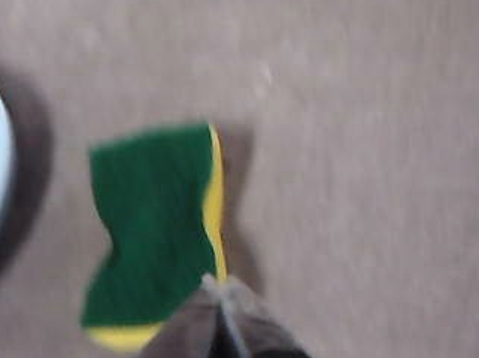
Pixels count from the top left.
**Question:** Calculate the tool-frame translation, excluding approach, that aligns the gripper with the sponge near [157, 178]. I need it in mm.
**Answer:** Move the gripper 30 mm left and 48 mm down.

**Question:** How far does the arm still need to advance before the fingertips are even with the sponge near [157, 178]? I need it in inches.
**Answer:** 7.2 in along the approach axis.

